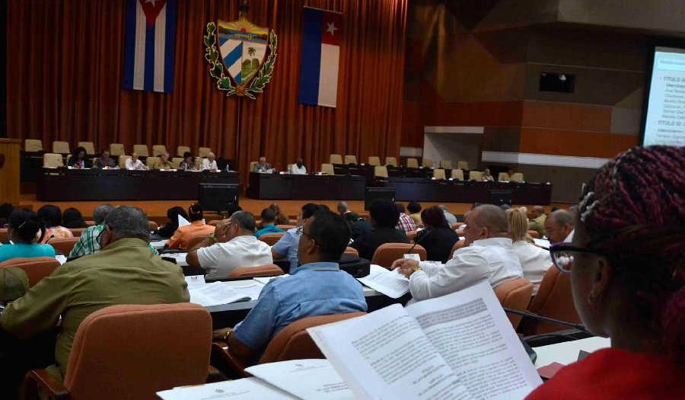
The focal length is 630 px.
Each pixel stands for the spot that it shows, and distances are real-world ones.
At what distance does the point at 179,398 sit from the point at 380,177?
13.8 meters

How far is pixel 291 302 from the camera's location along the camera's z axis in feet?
7.57

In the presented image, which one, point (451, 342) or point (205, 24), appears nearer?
point (451, 342)

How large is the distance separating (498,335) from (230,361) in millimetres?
1500

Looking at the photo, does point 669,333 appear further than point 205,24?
No

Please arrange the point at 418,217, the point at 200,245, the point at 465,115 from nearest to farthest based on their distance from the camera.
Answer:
the point at 200,245 → the point at 418,217 → the point at 465,115

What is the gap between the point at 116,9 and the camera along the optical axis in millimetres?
14219

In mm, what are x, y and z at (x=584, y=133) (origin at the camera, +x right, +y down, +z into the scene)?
(6629, -1811, 17203)

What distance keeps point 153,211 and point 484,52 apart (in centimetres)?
1102

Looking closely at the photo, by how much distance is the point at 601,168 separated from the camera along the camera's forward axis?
75cm

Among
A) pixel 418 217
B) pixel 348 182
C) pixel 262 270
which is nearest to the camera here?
pixel 262 270

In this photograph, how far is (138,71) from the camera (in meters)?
14.5

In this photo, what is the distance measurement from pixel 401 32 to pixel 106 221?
16.5 m

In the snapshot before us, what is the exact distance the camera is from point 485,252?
3006mm

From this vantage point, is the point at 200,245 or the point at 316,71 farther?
the point at 316,71

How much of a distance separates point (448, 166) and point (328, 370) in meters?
16.5

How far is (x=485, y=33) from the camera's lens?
17.5m

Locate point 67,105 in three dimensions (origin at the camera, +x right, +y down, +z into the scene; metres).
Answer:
(-6.11, -2.09, 13.96)

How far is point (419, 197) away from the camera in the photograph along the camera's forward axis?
14594mm

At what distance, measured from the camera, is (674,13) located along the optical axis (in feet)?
51.4

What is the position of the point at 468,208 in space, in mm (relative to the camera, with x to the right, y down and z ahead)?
(2828, 188, 14125)

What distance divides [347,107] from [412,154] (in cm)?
286

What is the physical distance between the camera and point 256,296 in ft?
9.46
